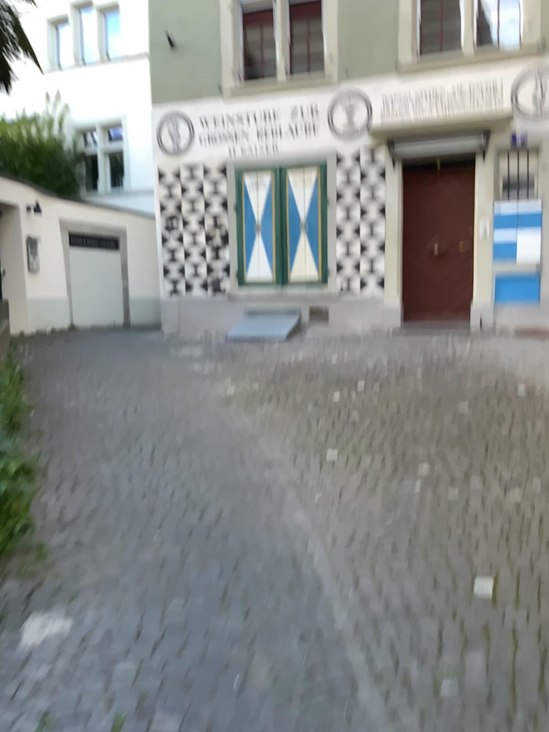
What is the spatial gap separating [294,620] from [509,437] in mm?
2390

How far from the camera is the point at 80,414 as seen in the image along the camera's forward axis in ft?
15.7

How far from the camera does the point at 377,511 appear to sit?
10.0 ft

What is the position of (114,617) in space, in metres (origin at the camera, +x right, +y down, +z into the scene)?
(-0.56, 0.92, 2.15)

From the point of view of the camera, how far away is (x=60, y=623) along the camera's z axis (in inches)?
82.8

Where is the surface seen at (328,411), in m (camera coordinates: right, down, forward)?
(0.45, 0.43, 4.91)

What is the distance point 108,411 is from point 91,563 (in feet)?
8.17

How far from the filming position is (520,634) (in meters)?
2.06

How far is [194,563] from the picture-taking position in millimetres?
2561

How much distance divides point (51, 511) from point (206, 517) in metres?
0.75

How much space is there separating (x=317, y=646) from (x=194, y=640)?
0.41 m

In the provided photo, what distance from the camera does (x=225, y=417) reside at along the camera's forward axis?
15.9ft

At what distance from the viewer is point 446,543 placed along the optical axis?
2.69 m

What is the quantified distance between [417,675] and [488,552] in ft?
2.79

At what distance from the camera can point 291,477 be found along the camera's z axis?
3.57m

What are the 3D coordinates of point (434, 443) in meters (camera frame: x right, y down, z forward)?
(1.06, 0.56, 3.99)

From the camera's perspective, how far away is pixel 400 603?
2.29m

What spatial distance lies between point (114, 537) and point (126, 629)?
71 centimetres
